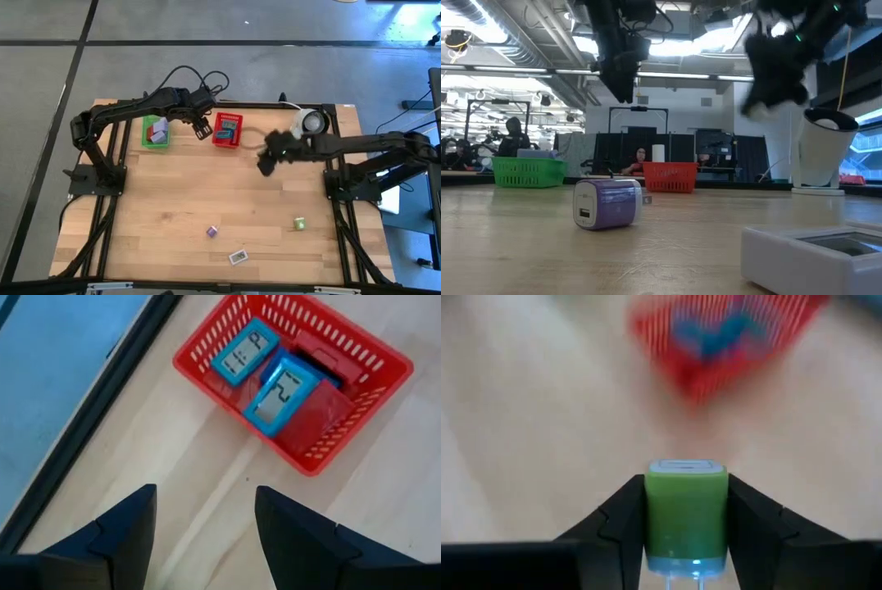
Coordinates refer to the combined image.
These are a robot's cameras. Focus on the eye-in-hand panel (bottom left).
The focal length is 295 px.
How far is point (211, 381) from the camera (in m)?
0.30
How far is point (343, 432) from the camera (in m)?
0.22
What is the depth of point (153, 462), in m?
0.31
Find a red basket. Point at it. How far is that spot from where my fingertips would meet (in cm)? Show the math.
Where the fingertips would meet: pixel (205, 498), depth ≈ 11.0 cm
Red basket: pixel (357, 416), depth ≈ 22.6 cm
Ahead = object depth - fingertip depth = 22.6 - 11.0 = 11.6 cm
Right of the fingertips ≈ 12.9 cm
Down from the fingertips ≈ -4.2 cm
Distance = sqrt(ahead^2 + right^2 + down^2) = sqrt(11.6^2 + 12.9^2 + (-4.2)^2) = 17.8 cm
